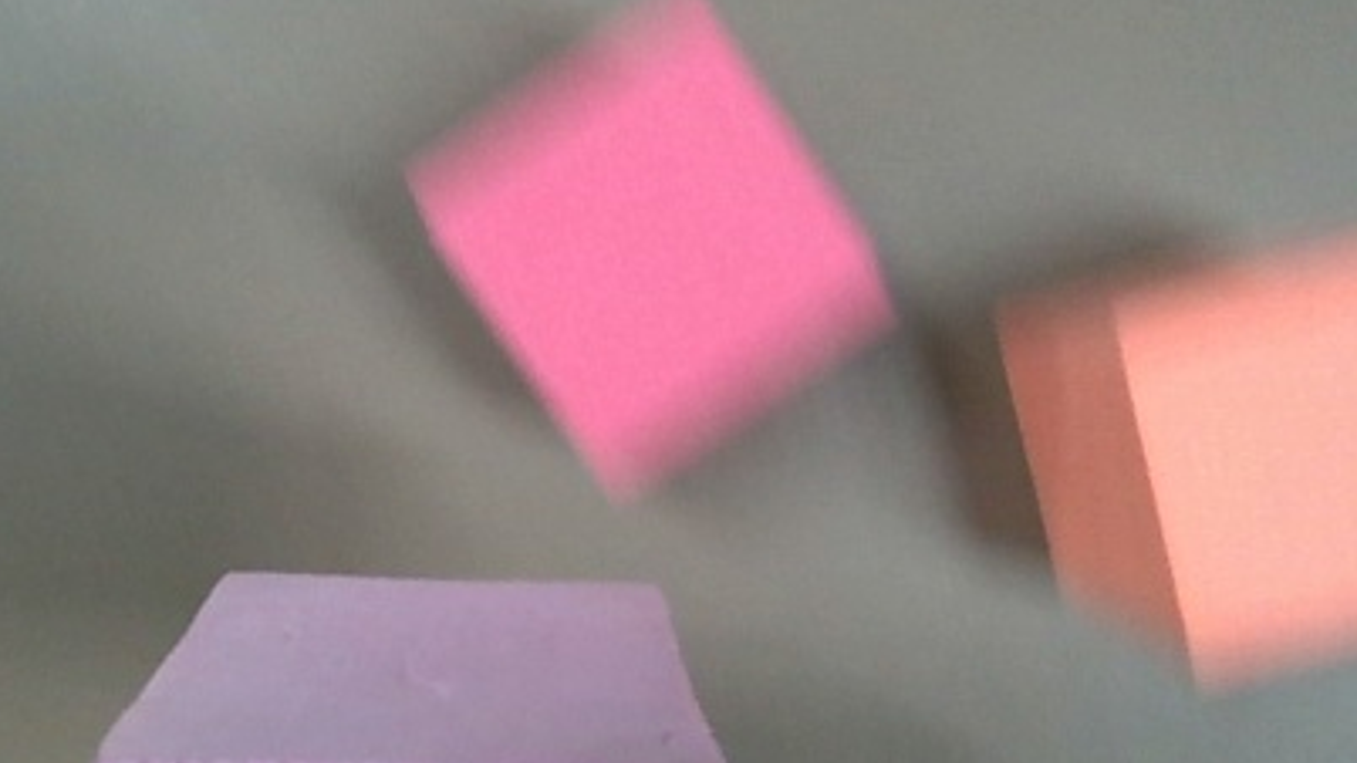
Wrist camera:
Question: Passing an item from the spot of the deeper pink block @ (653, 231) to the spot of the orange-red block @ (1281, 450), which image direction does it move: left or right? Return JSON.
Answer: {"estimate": "right"}

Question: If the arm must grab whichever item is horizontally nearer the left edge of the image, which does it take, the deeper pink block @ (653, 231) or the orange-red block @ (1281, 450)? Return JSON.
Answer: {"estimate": "the deeper pink block"}

